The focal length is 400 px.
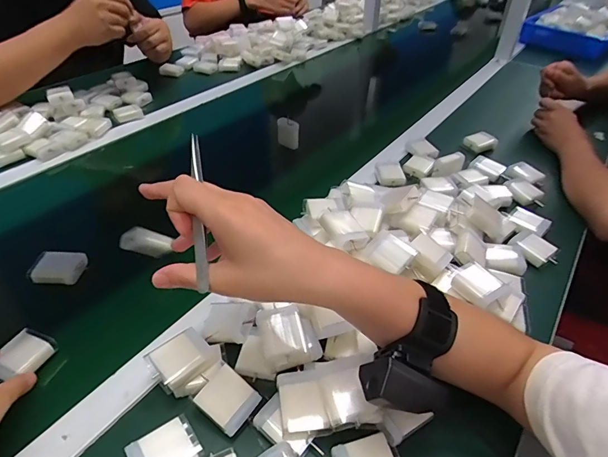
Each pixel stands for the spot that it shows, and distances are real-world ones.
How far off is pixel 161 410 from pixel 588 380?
0.34m

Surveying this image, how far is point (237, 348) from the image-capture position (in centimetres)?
40.1

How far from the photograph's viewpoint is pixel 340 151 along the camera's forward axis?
73.37 inches

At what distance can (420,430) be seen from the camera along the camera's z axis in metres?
0.35

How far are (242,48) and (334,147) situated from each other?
868 millimetres

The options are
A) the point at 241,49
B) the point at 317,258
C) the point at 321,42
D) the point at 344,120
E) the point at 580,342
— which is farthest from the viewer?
the point at 344,120

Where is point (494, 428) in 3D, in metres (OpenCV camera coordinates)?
(0.166, 0.174, 0.352)

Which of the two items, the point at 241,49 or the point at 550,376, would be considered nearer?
the point at 550,376

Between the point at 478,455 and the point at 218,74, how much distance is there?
0.96 m

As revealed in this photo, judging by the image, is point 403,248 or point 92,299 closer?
point 403,248

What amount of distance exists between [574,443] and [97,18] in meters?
0.90

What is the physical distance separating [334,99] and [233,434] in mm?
1491

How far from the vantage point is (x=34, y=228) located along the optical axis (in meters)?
1.21

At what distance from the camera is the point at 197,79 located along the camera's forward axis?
100.9 centimetres

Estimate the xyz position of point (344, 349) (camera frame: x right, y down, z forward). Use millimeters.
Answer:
(41, 120, 403)

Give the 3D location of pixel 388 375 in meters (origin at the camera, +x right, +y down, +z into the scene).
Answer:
(0.062, 0.107, 0.294)

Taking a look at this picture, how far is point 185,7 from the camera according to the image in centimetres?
140.8

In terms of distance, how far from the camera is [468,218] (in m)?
0.54

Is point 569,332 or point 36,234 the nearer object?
point 569,332

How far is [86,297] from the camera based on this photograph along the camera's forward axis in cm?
128.8

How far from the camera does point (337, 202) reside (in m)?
0.52

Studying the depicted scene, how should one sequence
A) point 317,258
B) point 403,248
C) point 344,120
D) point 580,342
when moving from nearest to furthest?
point 317,258 < point 403,248 < point 580,342 < point 344,120

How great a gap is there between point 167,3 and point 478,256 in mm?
2149
